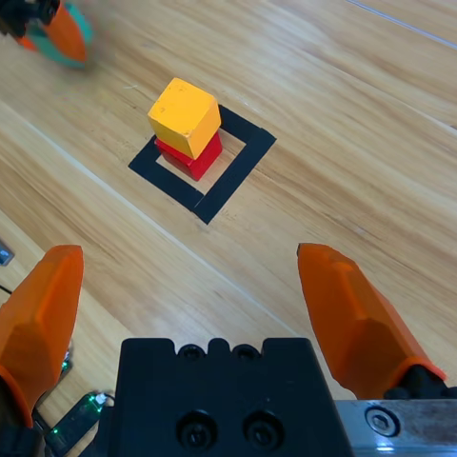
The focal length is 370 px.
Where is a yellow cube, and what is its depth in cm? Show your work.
Position in the image: (183, 116)
Edges: (158, 99), (213, 136)
Size in pixels = √((213 − 158)² + (136 − 99)²) = 66 px
True size ≈ 5.2 cm
Distance = focal length × true size / size in pixels = 370 × 5.2 / 66 = 29.2 cm
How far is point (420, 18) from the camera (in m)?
0.34
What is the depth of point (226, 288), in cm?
32.5
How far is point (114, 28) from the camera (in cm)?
41.4
